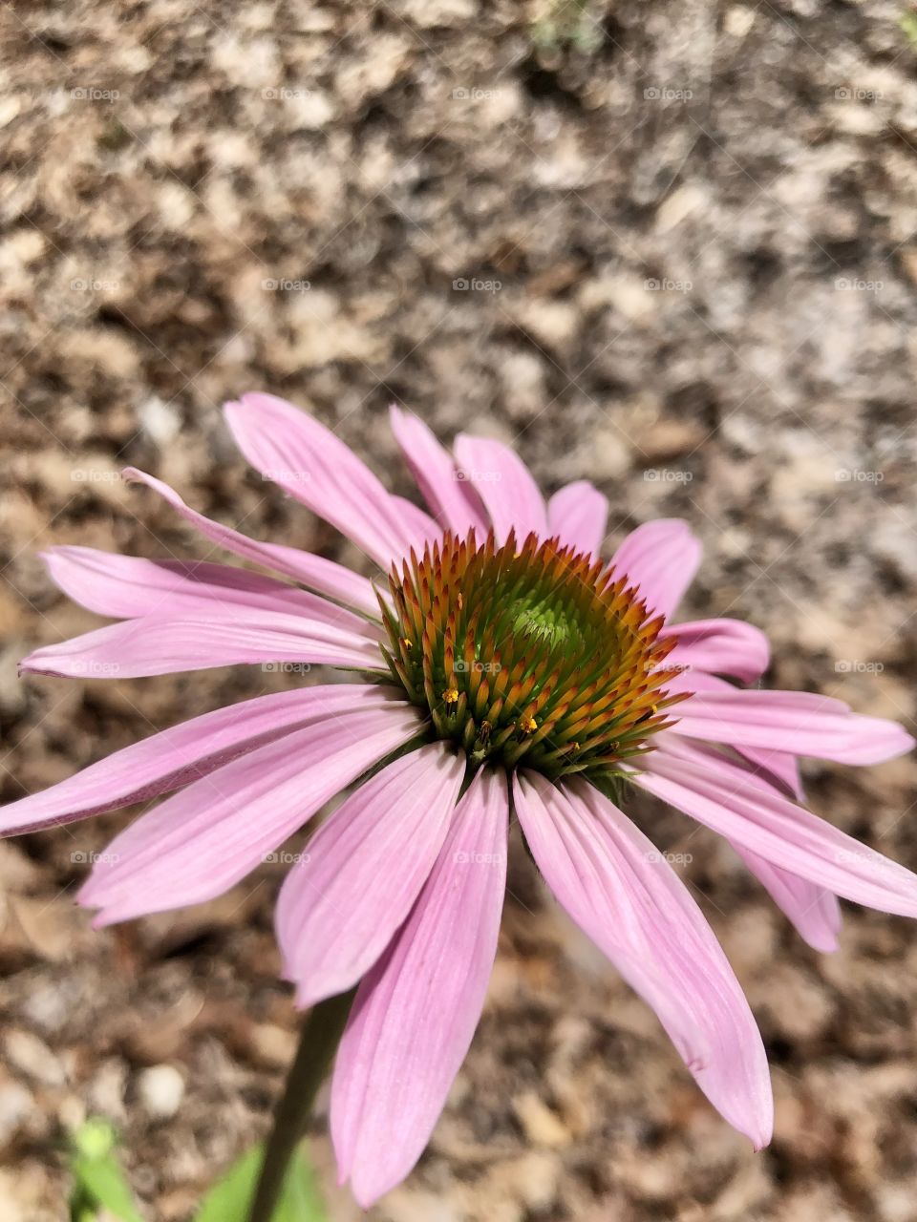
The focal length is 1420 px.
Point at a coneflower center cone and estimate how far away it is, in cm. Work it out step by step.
Location: (527, 655)
Opposite edges: (390, 589), (671, 721)
Apparent size = sqrt((671 - 390)^2 + (721 - 589)^2) = 310 px
True size ≈ 3.3 cm
Depth = focal length * true size / apparent size = 1420 * 3.3 / 310 = 15.1 cm
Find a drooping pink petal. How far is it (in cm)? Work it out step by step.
Location: (422, 1000)
Opposite edges: (356, 1198), (499, 772)
Apparent size = sqrt((499 - 356)^2 + (1198 - 772)^2) = 449 px
True size ≈ 3.7 cm
Depth = focal length * true size / apparent size = 1420 * 3.7 / 449 = 11.7 cm
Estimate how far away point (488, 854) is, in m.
0.130
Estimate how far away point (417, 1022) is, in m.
0.117
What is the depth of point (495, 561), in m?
0.156
